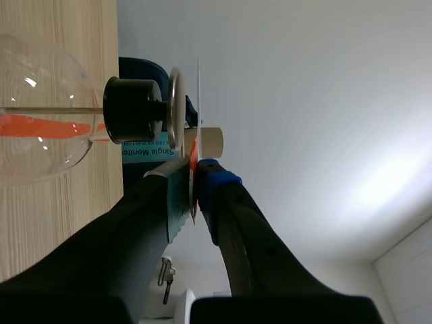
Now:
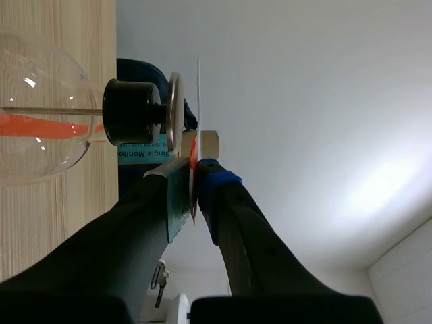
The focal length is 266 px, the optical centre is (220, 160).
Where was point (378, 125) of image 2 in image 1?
[383, 119]
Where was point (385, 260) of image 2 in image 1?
[392, 255]
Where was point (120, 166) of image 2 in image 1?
[124, 164]
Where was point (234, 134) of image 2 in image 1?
[237, 130]
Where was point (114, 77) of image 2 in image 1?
[115, 75]
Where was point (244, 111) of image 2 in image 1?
[247, 107]
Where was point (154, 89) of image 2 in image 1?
[155, 86]
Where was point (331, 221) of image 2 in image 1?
[336, 216]
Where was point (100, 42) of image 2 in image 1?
[102, 40]
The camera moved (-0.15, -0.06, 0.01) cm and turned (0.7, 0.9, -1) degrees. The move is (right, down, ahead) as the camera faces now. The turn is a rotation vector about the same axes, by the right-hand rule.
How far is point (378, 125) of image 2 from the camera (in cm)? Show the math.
In image 1: (383, 119)
Lens distortion: small
Without the rotation = (383, 119) rotated by (-0.7, -0.9, 1) degrees = (378, 125)
Parallax in x = 378 - 378 = 0 px, too small to triangulate
Depth by eye ≈ 112.9 cm
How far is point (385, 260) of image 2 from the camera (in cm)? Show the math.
In image 1: (392, 255)
Lens distortion: small
Without the rotation = (392, 255) rotated by (-0.7, -0.9, 1) degrees = (385, 261)
Parallax in y = 261 - 260 = 1 px, too small to triangulate
Depth by eye ≈ 218.0 cm
